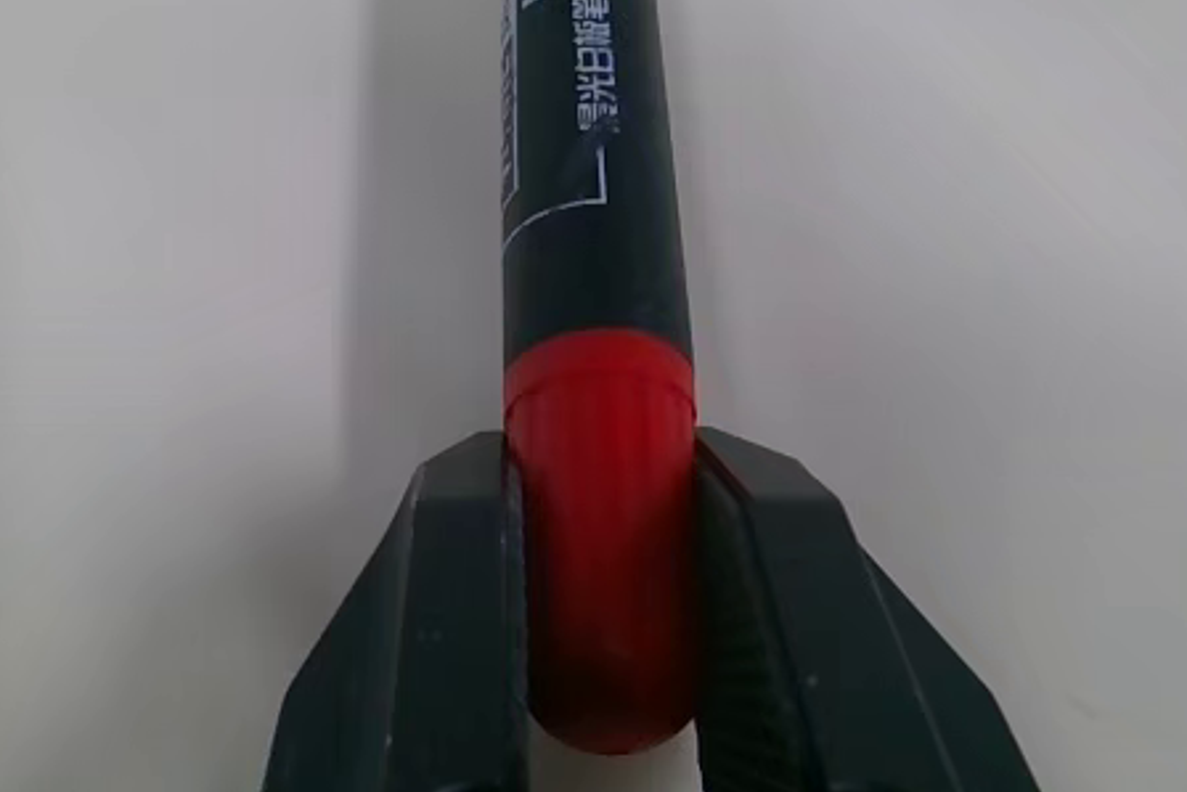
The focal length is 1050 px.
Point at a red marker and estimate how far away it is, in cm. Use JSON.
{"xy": [592, 255], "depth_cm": 9.5}
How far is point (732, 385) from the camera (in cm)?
11.0
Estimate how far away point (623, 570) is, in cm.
8.2
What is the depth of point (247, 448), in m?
0.112
